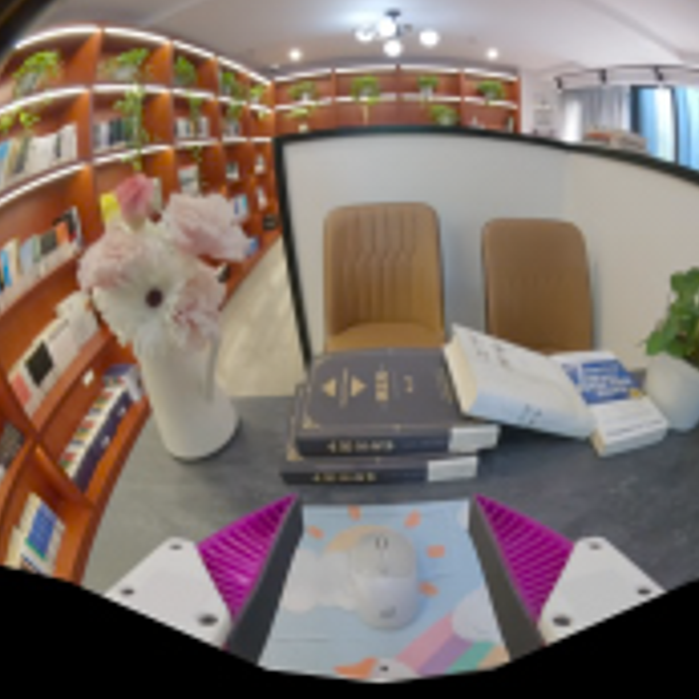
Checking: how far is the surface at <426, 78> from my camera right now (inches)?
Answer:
128.9 inches.
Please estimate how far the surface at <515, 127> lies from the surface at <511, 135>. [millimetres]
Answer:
3488 millimetres.
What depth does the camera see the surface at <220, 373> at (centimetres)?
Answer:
224.5 centimetres.
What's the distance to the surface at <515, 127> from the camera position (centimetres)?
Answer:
346.8 centimetres.
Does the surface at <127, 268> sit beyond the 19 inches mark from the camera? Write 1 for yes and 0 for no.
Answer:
0
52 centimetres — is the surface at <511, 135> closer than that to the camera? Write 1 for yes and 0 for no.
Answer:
0
